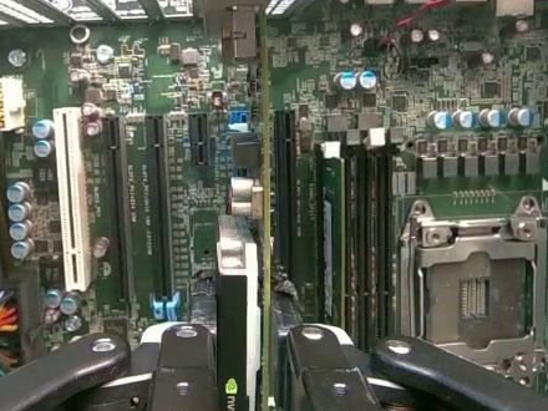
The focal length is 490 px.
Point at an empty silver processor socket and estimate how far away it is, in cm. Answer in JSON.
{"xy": [472, 288], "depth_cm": 24.6}
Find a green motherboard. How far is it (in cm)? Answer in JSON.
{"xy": [156, 87], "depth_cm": 23.5}
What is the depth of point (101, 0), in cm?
18.6
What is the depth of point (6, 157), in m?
0.235
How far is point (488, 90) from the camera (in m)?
0.238
